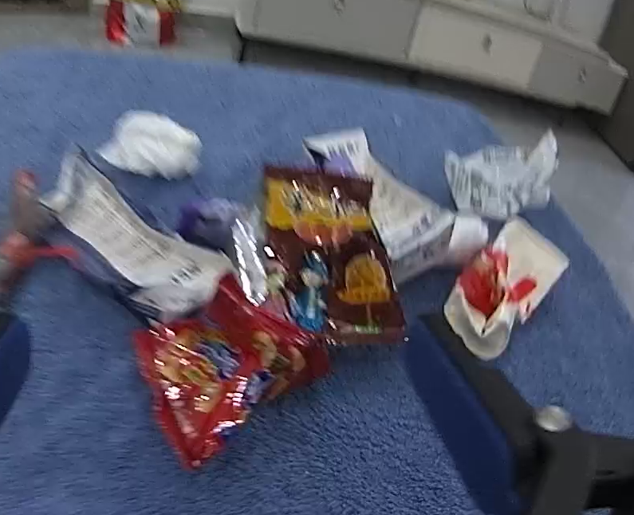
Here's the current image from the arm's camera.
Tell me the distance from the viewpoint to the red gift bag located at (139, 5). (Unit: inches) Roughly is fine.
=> It's about 58 inches away.
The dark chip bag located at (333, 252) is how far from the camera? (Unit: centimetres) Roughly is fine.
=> Looks like 27 centimetres.
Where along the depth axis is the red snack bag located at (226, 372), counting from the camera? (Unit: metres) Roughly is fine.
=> About 0.21 metres from the camera.
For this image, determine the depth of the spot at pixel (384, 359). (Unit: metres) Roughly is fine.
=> Roughly 0.28 metres.
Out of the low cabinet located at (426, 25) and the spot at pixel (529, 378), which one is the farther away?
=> I think the low cabinet located at (426, 25).
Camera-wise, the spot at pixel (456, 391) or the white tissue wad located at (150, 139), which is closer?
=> It looks like the spot at pixel (456, 391) is nearer.
